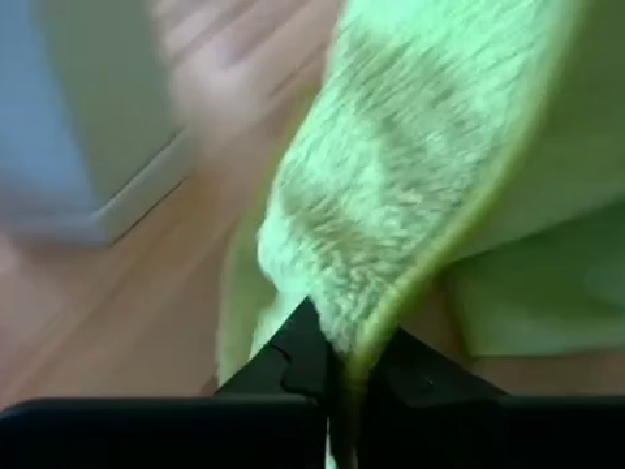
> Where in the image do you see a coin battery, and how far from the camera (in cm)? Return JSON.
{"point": null, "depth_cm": null}
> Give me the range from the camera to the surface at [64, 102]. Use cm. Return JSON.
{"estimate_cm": 15.7}
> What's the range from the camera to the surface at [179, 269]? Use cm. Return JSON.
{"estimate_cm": 21.0}
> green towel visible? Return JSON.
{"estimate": true}
